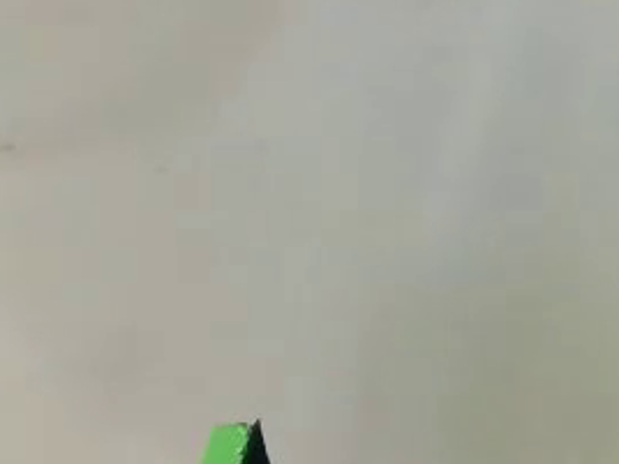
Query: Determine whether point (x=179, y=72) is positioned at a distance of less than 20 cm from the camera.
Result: No
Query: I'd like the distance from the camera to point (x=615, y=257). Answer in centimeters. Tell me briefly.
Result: Approximately 38.1 cm.
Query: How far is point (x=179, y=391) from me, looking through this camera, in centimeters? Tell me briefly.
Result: Roughly 43.4 cm from the viewpoint.
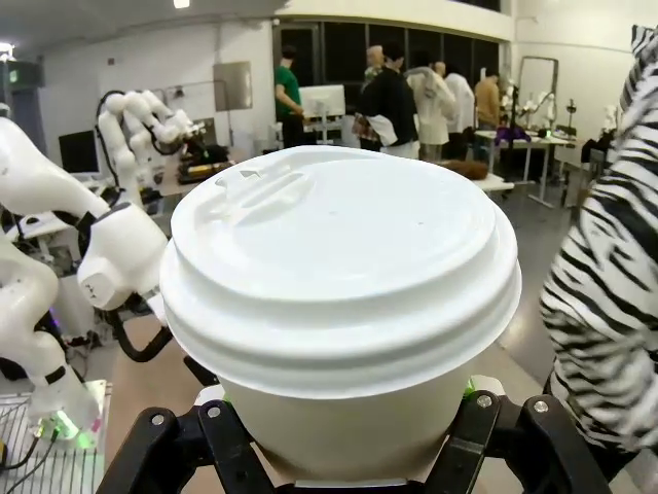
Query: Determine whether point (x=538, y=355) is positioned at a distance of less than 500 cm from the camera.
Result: Yes
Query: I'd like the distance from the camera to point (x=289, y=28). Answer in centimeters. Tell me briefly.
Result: Approximately 557.1 cm.
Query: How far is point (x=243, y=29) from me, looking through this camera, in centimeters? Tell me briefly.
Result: Roughly 538.4 cm from the viewpoint.
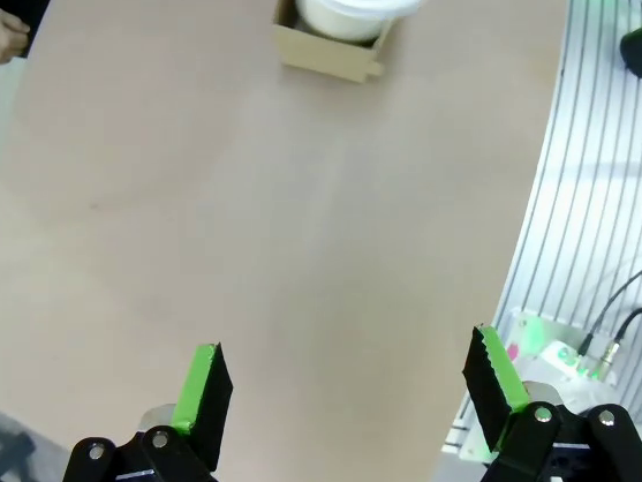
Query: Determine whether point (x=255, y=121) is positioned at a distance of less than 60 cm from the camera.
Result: Yes
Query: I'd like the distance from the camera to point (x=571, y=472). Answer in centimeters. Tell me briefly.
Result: Approximately 8.3 cm.
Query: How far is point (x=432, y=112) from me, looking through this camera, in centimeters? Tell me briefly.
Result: Roughly 38.9 cm from the viewpoint.
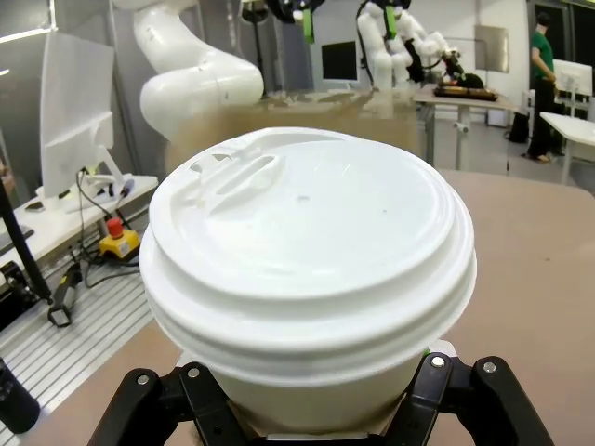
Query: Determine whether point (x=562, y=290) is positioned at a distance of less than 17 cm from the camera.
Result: No
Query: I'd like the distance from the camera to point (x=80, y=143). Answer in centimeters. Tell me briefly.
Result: Approximately 70.9 cm.
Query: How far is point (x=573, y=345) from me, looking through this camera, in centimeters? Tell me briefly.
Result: Roughly 23.7 cm from the viewpoint.
